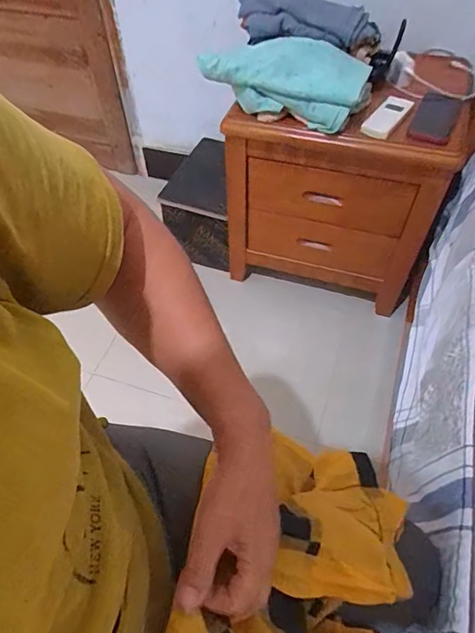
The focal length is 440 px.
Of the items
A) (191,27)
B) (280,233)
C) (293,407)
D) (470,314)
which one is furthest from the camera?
(191,27)

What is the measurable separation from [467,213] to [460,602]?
651mm

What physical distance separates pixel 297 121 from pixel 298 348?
601 mm

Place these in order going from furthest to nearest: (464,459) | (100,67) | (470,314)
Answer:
(100,67) → (470,314) → (464,459)

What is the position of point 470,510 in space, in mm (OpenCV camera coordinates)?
(260, 218, 493)

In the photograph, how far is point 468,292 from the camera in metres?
0.71

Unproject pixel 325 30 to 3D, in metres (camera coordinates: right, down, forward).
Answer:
(0.179, -0.583, 0.928)

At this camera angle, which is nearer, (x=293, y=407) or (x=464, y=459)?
(x=464, y=459)

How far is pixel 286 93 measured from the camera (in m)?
0.88

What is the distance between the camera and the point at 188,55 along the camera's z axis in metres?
1.36

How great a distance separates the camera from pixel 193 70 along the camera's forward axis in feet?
4.37

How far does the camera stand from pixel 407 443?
70.0 centimetres

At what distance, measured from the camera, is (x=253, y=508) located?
30.4 cm

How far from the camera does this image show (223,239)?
49.29 inches

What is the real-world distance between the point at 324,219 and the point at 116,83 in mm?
938

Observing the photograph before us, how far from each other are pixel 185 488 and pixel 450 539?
1.010 ft

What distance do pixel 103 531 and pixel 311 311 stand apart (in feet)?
3.53

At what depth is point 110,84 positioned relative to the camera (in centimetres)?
149.8

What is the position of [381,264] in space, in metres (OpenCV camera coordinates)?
(0.358, -0.128, 1.114)

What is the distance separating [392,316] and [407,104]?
20.57 inches

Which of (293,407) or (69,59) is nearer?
(293,407)

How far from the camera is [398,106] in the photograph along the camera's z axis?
2.968 ft

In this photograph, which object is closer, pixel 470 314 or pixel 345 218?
pixel 470 314
